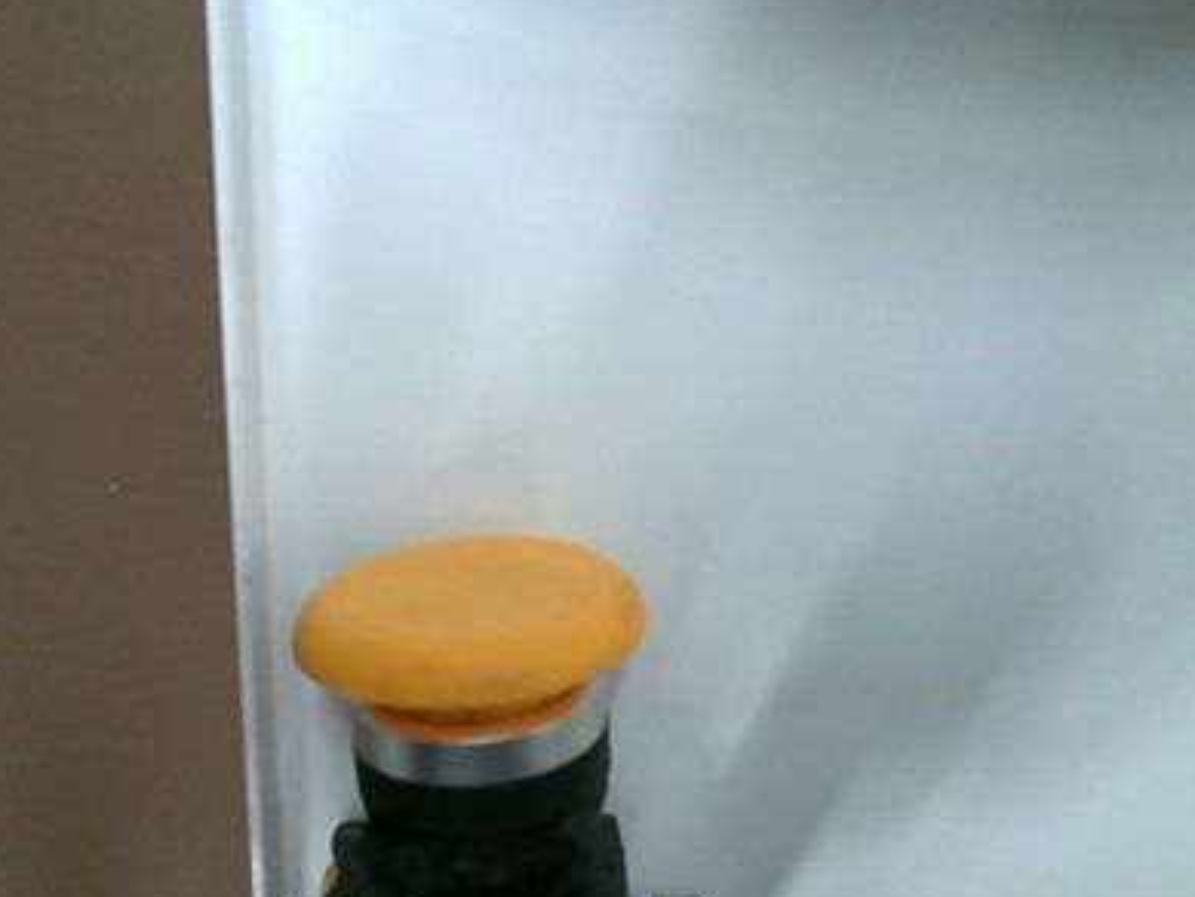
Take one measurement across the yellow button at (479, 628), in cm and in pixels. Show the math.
Real size ≈ 3.8 cm
Opposite edges: (296, 628), (643, 628)
Size in pixels = 643 − 296 = 347 px
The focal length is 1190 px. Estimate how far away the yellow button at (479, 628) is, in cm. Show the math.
Depth = focal length × real size / size in pixels = 1190 × 3.8 / 347 = 13.0 cm
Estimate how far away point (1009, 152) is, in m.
0.162
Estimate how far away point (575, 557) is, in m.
0.143
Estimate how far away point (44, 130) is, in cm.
17.2
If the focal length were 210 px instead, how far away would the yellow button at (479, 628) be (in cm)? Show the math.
Depth = focal length × real size / size in pixels = 210 × 3.8 / 347 = 2.3 cm
